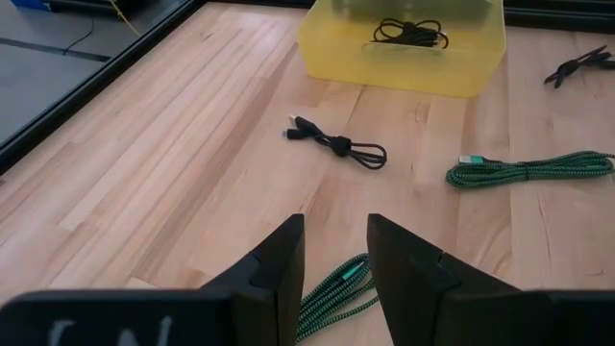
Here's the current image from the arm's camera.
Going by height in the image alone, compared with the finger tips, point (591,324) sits lower.
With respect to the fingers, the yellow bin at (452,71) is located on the right.
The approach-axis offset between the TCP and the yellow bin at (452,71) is 30 centimetres.
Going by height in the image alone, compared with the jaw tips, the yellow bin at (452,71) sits higher.
